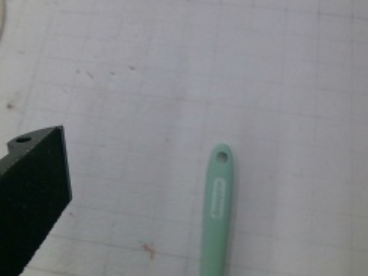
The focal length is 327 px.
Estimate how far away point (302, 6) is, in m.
0.239
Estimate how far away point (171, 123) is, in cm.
21.7
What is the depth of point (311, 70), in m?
0.225
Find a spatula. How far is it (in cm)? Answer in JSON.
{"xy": [215, 224], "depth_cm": 19.4}
